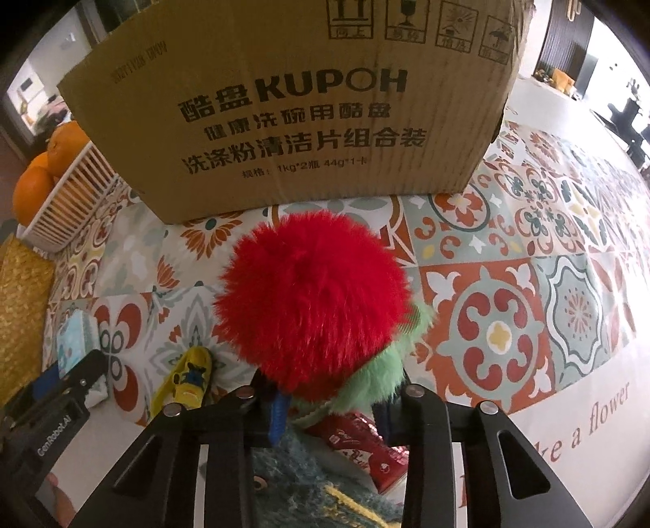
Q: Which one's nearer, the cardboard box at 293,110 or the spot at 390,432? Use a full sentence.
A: Between the spot at 390,432 and the cardboard box at 293,110, the nearer to the camera turns out to be the spot at 390,432.
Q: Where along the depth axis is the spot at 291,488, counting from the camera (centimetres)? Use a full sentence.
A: The spot at 291,488 has a depth from the camera of 8.0 cm.
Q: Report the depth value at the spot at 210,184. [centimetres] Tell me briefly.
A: The camera depth at the spot at 210,184 is 13.4 cm.
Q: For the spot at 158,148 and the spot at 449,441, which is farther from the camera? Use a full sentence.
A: For the spot at 158,148 versus the spot at 449,441, the deeper object is the spot at 158,148.
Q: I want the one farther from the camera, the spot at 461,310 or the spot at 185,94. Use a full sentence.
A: Of the spot at 461,310 and the spot at 185,94, the more distant from the viewpoint is the spot at 461,310.
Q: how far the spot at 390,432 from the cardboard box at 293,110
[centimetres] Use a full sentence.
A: From the spot at 390,432 to the cardboard box at 293,110 it is 13.3 cm.
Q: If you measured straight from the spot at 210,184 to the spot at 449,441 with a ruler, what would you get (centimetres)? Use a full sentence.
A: The spot at 449,441 lies at a distance from the spot at 210,184 of about 16.9 cm.
